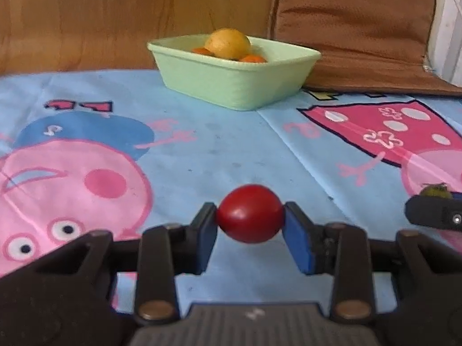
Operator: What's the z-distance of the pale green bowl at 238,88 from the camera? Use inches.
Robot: approx. 12.8 in
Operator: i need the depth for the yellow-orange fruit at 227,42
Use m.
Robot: approx. 0.426 m
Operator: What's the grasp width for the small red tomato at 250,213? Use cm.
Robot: approx. 2.7 cm
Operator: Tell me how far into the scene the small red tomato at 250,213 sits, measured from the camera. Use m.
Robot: approx. 0.138 m
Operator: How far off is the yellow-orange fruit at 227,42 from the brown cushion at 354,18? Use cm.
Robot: approx. 26.9 cm
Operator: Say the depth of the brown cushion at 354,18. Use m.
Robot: approx. 0.561 m
